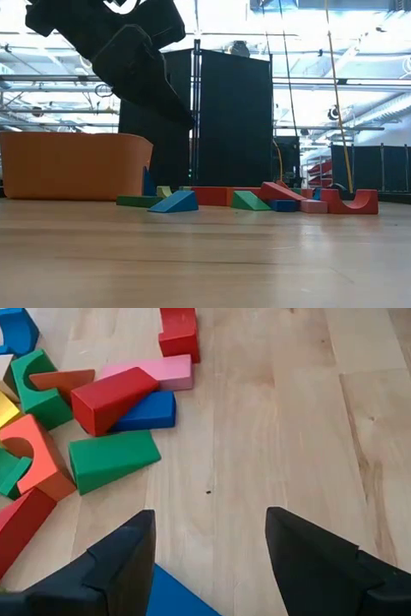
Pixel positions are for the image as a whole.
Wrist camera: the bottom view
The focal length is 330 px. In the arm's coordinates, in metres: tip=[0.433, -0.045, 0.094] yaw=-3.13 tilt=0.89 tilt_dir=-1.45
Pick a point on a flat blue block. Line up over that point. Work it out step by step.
Flat blue block: pixel (184, 613)
Spot straight below the gripper: (221, 588)
Error right in the image ≈ -0.020 m
Error up in the image ≈ -0.015 m
Image right, in the arm's axes = (cos(yaw), sin(yaw)) = (cos(-3.13), sin(-3.13)) = (-1.000, -0.012)
Image up, in the arm's axes = (-sin(yaw), cos(yaw)) = (0.012, -1.000)
Move = error right × image right + error up × image up = -0.020 × (-1.000, -0.012) + (-0.015) × (0.012, -1.000) = (0.020, 0.015) m
Target = tip + move = (0.433, -0.045) + (0.020, 0.015) = (0.453, -0.030) m
Distance to move = √(0.020² + 0.015²) = 0.025 m
Lined up before the move (within 0.02 m)? 0.025 ≥ 0.02, so no
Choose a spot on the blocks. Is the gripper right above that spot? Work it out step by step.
Blocks: pixel (25, 421)
Spot straight below the gripper: (221, 588)
Error right in the image ≈ -0.132 m
Error up in the image ≈ 0.115 m
Image right, in the arm's axes = (cos(yaw), sin(yaw)) = (cos(-3.13), sin(-3.13)) = (-1.000, -0.012)
Image up, in the arm's axes = (-sin(yaw), cos(yaw)) = (0.012, -1.000)
Move = error right × image right + error up × image up = -0.132 × (-1.000, -0.012) + 0.115 × (0.012, -1.000) = (0.133, -0.113) m
Target = tip + move = (0.433, -0.045) + (0.133, -0.113) = (0.566, -0.158) m
Distance to move = √(0.133² + (-0.113)²) = 0.175 m
Lined up (within 0.02 m)? 0.175 ≥ 0.02, so no
